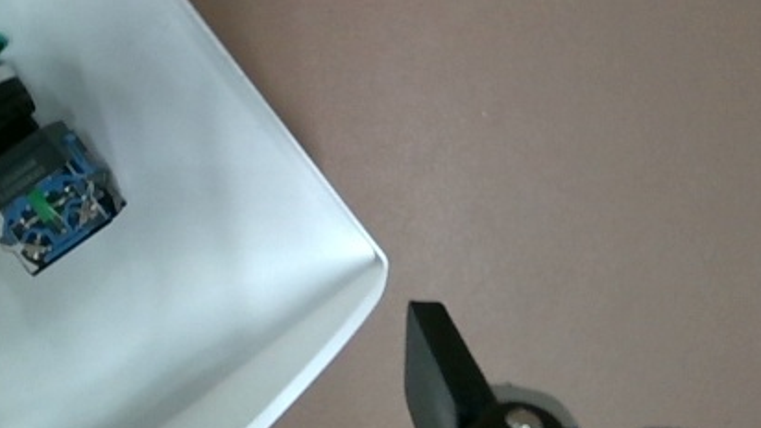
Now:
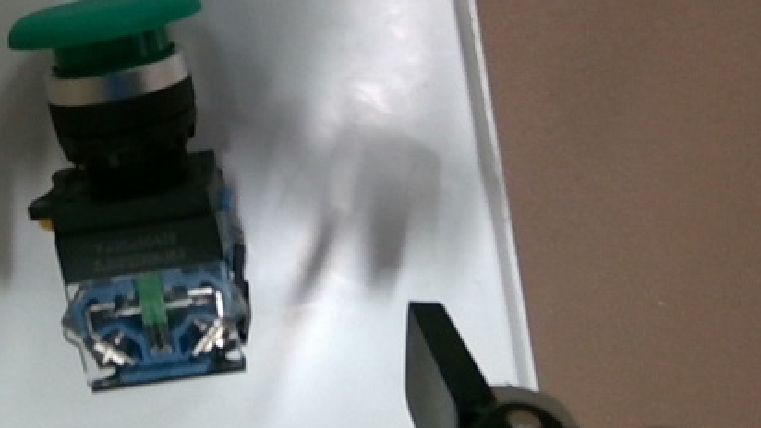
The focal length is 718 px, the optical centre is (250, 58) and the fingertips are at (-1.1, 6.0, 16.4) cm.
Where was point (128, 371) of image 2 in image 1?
[48, 255]
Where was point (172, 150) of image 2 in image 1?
[17, 117]
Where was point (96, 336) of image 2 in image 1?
[21, 242]
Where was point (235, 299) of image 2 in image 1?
[86, 184]
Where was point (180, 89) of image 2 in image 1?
[10, 82]
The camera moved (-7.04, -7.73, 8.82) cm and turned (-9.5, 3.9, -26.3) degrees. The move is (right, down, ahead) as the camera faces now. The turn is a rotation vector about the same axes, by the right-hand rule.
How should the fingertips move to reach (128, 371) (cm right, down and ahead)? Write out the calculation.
In image 1: (48, 255)
Lens distortion: small
Corrected for the turn = (48, 255) rotated by (9.5, -3.9, 26.3) degrees = (-40, 19)
Shift in y = 19 - 371 = -352 px
Pixels from centre = 19 - 58 = -39 px
Depth = (focal length · move down - pixels from centre · move ahead) / shift = (718 · (-7.73) - (-39) · 8.82) / (-352) = (-5550.14 - (-343.98)) / (-352) = -5206.16 / (-352) = 14.8 cm
Right of the camera = (x - centre x) · depth / focal length = (128 - 250) · 14.8 / 718 = -2.5 cm
Down from the camera = (y - centre y) · depth / focal length = (371 - 58) · 14.8 / 718 = 6.5 cm
Offset = (right, down, depth) - fingertips = (-2.5, 6.5, 14.8) - (-1.1, 6.0, 16.4) = (-1.4, 0.5, -1.6) cm
Between the fingers? yes
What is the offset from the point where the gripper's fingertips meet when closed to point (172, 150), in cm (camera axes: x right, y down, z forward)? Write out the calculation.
In image 1: (17, 117)
Lens distortion: small
Corrected for the turn = (17, 117) rotated by (9.5, -3.9, 26.3) degrees = (-15, -123)
Shift in y = -123 - 150 = -273 px
Pixels from centre = -123 - 58 = -181 px
Depth = (focal length · move down - pixels from centre · move ahead) / shift = (718 · (-7.73) - (-181) · 8.82) / (-273) = (-5550.14 - (-1596.42)) / (-273) = -3953.72 / (-273) = 14.5 cm
Right of the camera = (x - centre x) · depth / focal length = (172 - 250) · 14.5 / 718 = -1.6 cm
Down from the camera = (y - centre y) · depth / focal length = (150 - 58) · 14.5 / 718 = 1.9 cm
Offset = (right, down, depth) - fingertips = (-1.6, 1.9, 14.5) - (-1.1, 6.0, 16.4) = (-0.5, -4.1, -1.9) cm
Between the fingers? no
